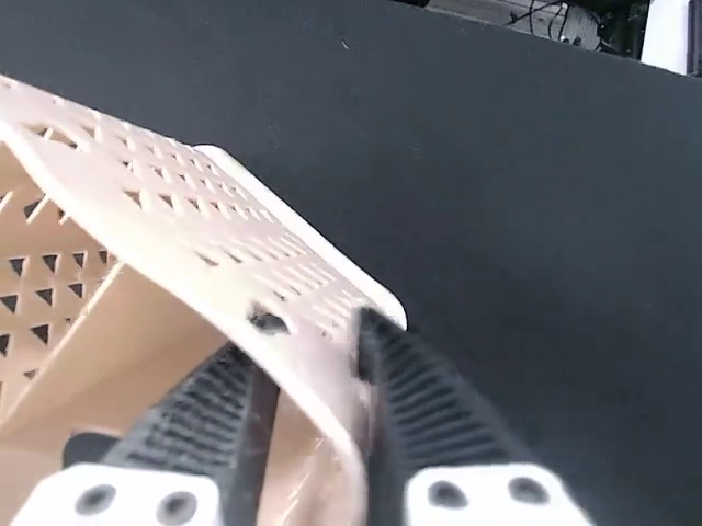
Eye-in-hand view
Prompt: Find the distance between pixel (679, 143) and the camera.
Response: Approximately 285mm.

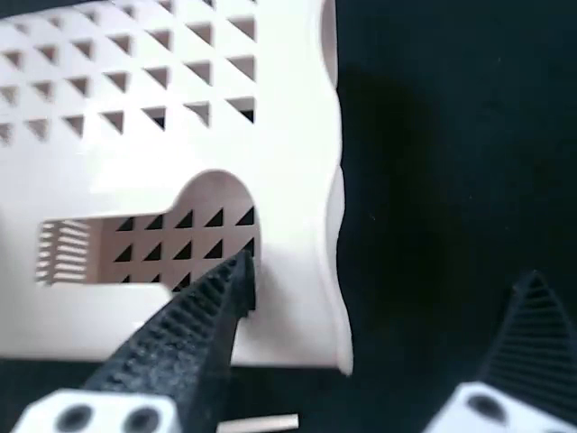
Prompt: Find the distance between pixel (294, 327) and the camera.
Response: Approximately 131mm.

